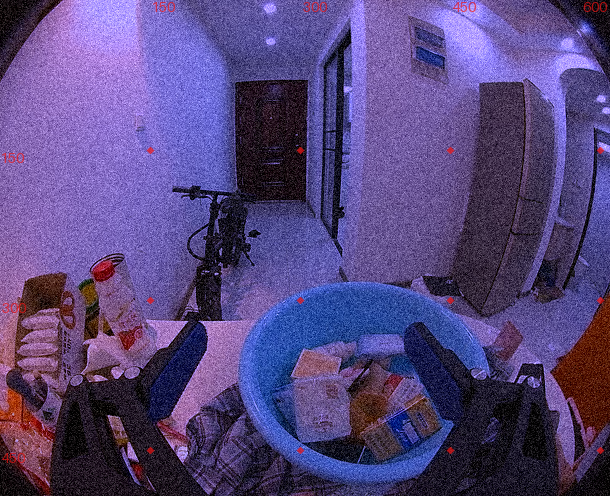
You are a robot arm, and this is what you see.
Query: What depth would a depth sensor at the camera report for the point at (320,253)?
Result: 2.34 m
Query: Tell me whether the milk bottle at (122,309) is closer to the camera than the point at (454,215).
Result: yep
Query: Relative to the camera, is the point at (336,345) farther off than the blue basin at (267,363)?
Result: yep
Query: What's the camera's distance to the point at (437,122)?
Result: 1.19 m
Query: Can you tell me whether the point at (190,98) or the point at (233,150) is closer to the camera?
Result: the point at (190,98)
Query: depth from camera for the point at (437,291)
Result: 1.40 m
